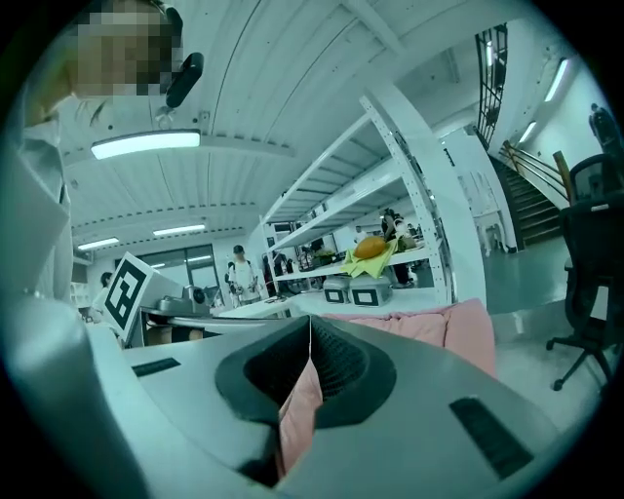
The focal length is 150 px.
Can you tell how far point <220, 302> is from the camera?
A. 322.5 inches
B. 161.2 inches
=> B.
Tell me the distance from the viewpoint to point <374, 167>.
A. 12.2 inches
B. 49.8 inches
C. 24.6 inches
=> B.
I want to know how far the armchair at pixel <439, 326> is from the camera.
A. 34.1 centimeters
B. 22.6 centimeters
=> A.
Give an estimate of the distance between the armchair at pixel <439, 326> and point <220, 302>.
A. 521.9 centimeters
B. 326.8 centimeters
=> A.
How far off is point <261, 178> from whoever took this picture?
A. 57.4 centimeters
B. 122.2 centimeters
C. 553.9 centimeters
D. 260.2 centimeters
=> D.
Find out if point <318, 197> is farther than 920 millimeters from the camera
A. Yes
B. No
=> A.
